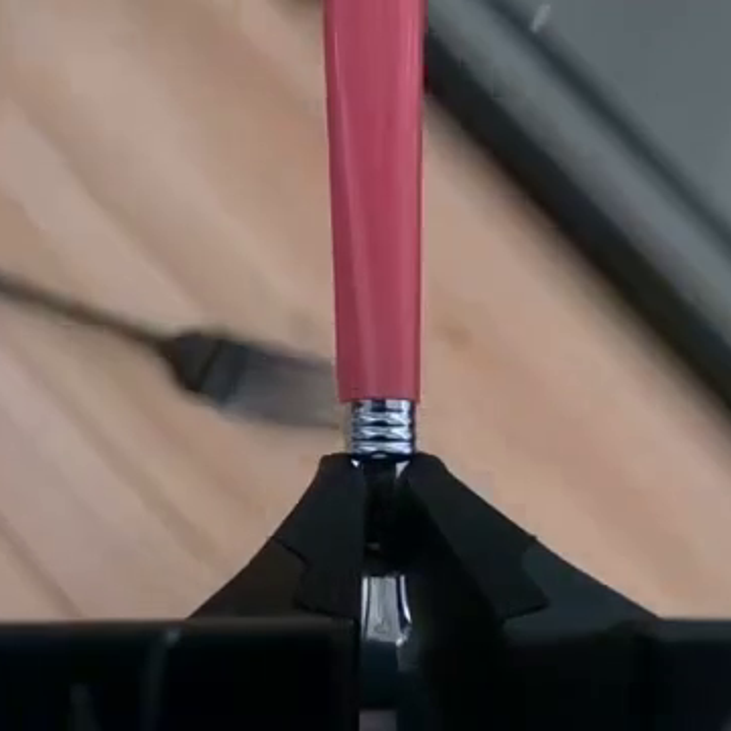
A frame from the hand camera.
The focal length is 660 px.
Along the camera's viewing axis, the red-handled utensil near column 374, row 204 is 0.106 metres out.
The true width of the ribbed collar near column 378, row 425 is 0.010 metres.
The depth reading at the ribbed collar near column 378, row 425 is 0.100 metres.
